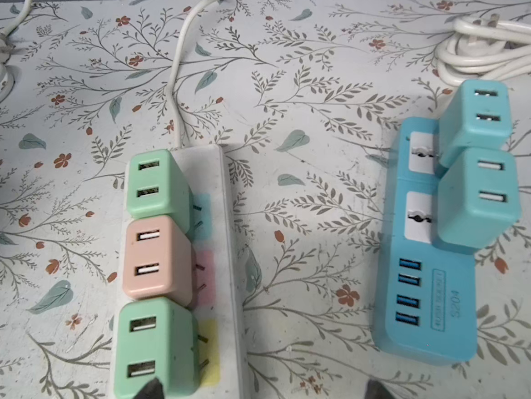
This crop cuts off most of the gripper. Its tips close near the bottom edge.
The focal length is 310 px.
TCP lateral offset to the teal cube at (478,188): Right by 11.0 cm
the green cube at (157,332) lateral position vs fingertips: Left by 4.7 cm
Vertical direction from the gripper axis to the teal cube at (478,188) in wrist view: Up
gripper approach distance the green cube at (157,332): 4.2 cm
forward reach from the fingertips to the teal cube at (478,188): 8.2 cm
